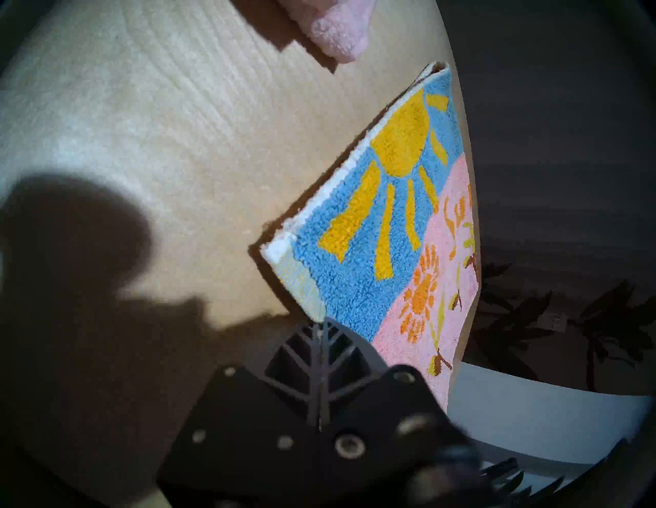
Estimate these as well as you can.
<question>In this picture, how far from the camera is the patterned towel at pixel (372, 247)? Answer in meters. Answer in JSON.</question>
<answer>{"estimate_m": 0.160}</answer>
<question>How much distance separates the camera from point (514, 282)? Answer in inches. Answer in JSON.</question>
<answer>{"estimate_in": 44.1}</answer>
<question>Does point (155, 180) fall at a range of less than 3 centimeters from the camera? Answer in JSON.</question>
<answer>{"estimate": false}</answer>
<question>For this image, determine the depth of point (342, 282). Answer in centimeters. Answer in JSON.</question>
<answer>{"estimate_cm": 14.0}</answer>
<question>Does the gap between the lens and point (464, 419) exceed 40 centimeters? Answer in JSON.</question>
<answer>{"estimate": true}</answer>
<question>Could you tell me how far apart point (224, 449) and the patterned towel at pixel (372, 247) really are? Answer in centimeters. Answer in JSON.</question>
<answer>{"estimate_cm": 13.2}</answer>
